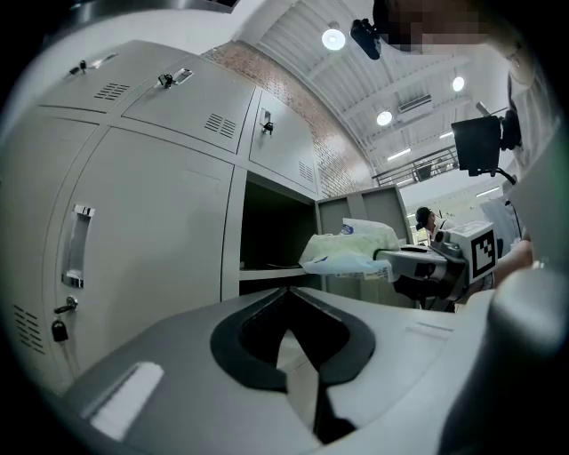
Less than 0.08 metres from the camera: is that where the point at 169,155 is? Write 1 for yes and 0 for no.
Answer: 0
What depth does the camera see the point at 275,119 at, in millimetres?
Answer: Approx. 399 millimetres
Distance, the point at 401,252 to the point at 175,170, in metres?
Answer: Approx. 0.370 metres
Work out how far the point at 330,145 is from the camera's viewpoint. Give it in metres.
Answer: Approx. 1.994 metres
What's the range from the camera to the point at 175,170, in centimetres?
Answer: Approx. 17.5 centimetres
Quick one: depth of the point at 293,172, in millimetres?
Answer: Approx. 388 millimetres
